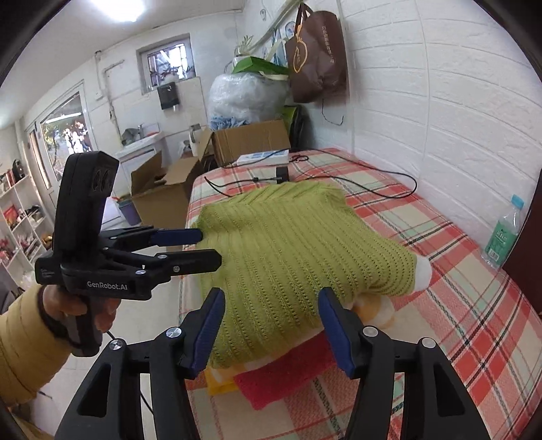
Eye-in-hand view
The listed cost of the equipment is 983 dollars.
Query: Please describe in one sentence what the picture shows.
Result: The picture shows a room with white brick walls, in which a person holds a black handheld gripper near a table with a striped covering, where a green piece of fabric lies over other colourful items.
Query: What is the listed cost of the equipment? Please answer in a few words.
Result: 983 dollars
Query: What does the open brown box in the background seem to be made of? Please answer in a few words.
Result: It appears to be cardboard.
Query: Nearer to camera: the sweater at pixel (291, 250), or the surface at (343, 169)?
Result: That's the sweater at pixel (291, 250).
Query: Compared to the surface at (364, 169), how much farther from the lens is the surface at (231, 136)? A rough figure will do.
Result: Roughly 25 centimeters.
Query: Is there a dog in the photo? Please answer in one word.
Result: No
